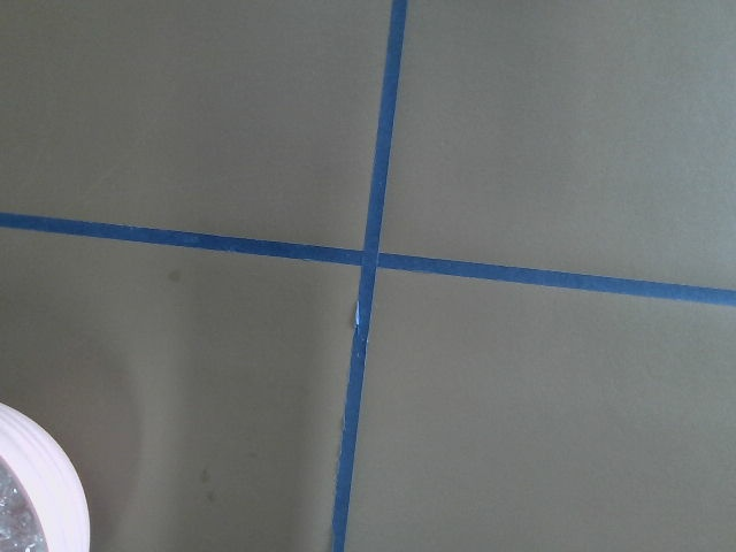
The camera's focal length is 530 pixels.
Distance between pixel (129, 521) and pixel (116, 527) please
In cm, please. Answer in JSON. Answer: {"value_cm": 1.0}
Give me the depth of pixel (557, 409). In cm, please. Answer in JSON. Answer: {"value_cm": 35.4}
Camera-to-pixel (254, 152) range in cm? Answer in JSON. Answer: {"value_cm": 35.8}
Distance from pixel (435, 222) to pixel (498, 219) in cm? Answer in JSON. Answer: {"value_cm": 4.2}
Depth to pixel (129, 521), please. In cm, please. Answer in JSON. Answer: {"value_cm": 36.0}
Is the gap between the camera and pixel (423, 491) smaller than 10 cm? Answer in JSON. Answer: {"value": false}
How far off is pixel (435, 222) from whoever took this picture in cm? Answer in JSON. Answer: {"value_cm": 35.5}
what depth is pixel (498, 219) at
In cm, please. Answer in JSON. Answer: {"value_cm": 35.4}
